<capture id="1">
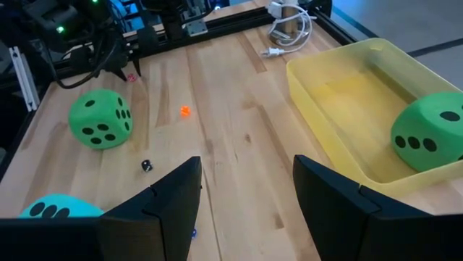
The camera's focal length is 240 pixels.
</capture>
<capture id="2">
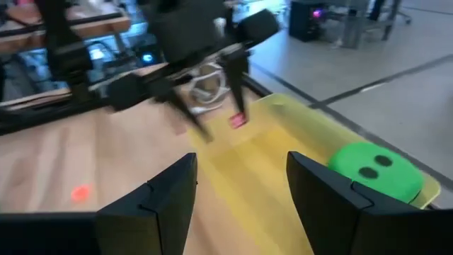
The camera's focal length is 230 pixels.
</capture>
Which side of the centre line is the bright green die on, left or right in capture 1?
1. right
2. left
2

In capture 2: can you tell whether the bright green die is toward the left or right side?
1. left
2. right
2

